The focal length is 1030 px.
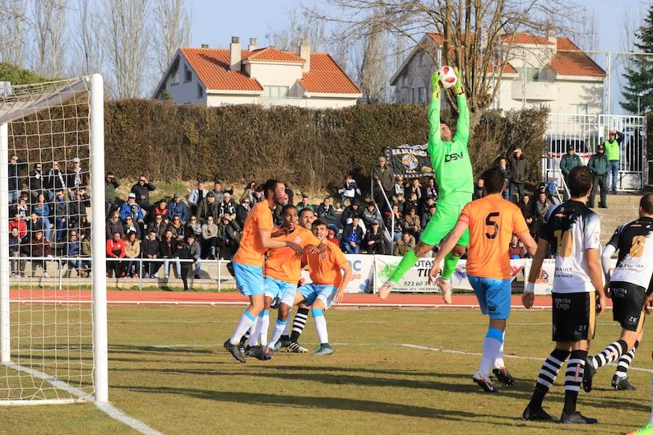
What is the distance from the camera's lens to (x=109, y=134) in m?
37.6

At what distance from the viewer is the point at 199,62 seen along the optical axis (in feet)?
222

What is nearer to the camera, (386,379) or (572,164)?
(386,379)

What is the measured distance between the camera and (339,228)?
30.8 m

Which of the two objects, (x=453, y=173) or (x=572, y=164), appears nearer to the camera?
(x=453, y=173)

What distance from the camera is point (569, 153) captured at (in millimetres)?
36710

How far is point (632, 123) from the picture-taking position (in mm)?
43202

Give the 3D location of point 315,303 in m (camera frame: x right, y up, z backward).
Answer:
(-0.15, -1.19, -14.17)

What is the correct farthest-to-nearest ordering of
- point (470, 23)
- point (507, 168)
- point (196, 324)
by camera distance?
point (470, 23) > point (507, 168) > point (196, 324)

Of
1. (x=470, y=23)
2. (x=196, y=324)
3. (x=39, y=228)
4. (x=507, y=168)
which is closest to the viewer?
(x=196, y=324)

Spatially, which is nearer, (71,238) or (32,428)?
(32,428)

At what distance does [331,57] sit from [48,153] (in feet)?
150

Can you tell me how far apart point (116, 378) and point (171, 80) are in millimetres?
62547

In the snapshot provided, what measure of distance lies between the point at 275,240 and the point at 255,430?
457 centimetres

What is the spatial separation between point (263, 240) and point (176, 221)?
17372mm

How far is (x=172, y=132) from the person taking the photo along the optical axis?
38.8 meters

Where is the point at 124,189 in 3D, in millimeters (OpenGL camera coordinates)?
(-7276, 1008, -36965)

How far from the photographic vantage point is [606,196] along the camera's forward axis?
37578 millimetres

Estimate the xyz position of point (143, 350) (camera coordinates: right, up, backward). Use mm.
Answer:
(-2577, -1876, -14454)

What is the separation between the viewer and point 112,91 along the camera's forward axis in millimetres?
63497

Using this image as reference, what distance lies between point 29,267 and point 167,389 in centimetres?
1524

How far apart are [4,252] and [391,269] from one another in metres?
16.6

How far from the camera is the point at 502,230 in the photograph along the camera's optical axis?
10.4 m
